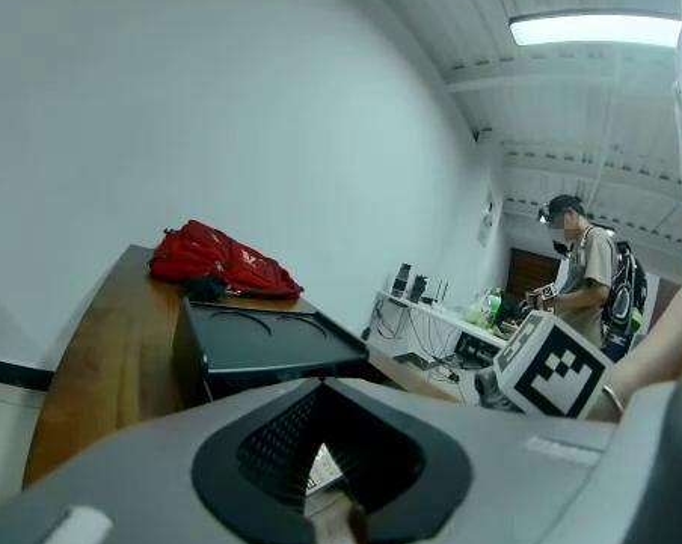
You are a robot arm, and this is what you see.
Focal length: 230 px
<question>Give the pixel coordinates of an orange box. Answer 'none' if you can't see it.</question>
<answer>none</answer>
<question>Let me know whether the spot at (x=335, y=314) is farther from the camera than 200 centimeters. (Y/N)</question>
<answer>N.</answer>
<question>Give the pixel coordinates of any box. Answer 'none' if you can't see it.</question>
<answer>(x=267, y=342)</answer>
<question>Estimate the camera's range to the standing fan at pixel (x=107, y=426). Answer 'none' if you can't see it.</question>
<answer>none</answer>
